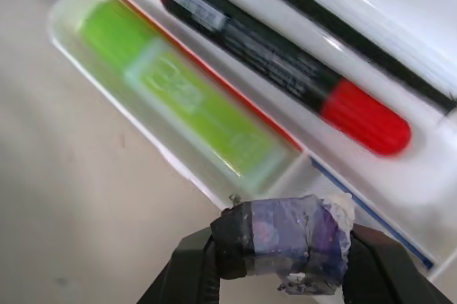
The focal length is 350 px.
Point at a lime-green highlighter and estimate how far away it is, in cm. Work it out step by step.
Position in the image: (229, 135)
Edge pixels: (164, 116), (201, 72)
Size in pixels = √((201 − 164)² + (116 − 72)²) = 57 px
Real size ≈ 2.3 cm
Distance = focal length × real size / size in pixels = 350 × 2.3 / 57 = 14.1 cm
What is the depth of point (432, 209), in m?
0.13
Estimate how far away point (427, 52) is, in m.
0.12
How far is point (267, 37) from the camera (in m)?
0.14
